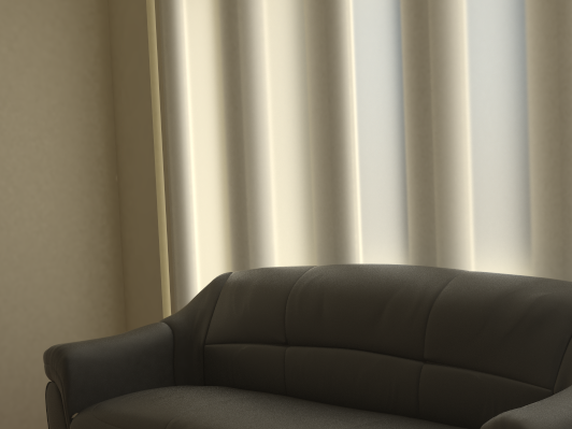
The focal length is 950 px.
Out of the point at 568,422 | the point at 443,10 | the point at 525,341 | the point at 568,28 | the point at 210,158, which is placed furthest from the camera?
the point at 210,158

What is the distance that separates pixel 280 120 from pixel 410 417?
1.59 m

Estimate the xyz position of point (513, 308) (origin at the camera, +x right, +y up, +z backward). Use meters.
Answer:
(0.73, -0.30, -3.01)

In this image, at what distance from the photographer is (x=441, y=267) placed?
3662 millimetres

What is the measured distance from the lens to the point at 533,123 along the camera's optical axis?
334cm

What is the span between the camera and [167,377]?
4.04 meters

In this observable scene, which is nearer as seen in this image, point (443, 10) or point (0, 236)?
point (443, 10)

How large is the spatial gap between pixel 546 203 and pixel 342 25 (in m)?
1.21

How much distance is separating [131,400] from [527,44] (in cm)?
196

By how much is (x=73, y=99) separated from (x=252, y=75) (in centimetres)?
117

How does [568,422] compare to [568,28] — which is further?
[568,28]

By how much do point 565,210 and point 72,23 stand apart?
9.62ft

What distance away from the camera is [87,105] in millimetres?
5136

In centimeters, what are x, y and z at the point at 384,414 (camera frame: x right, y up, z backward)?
(33, -67, -317)

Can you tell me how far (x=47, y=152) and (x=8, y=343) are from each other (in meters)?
0.99

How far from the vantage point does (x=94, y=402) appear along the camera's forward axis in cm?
380

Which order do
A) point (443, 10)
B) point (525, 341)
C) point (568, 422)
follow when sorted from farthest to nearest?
point (443, 10) > point (525, 341) > point (568, 422)

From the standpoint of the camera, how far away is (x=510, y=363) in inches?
116

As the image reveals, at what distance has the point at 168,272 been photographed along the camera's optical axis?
505 cm

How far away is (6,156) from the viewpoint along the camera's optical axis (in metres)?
4.82

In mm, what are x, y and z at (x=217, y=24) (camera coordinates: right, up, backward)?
(-319, 894, -4554)

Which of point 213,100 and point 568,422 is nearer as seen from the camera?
point 568,422

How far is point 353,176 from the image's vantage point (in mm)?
3975
